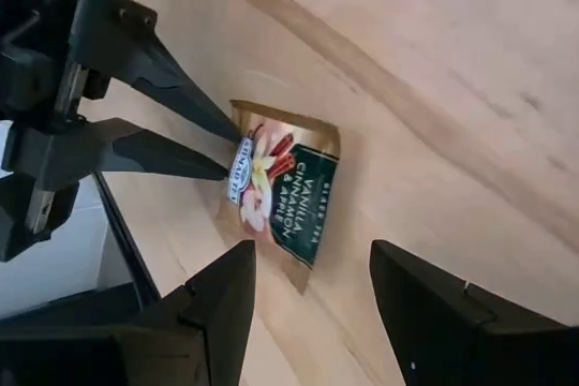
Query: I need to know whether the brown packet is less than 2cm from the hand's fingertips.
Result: No
